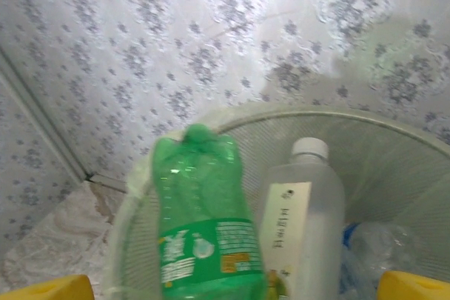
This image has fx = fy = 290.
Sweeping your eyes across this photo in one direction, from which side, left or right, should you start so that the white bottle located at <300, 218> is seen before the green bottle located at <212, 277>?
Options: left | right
right
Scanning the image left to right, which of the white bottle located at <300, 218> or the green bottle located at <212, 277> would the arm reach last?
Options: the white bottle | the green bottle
the white bottle
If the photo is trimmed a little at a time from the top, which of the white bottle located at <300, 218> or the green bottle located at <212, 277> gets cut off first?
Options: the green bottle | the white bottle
the white bottle
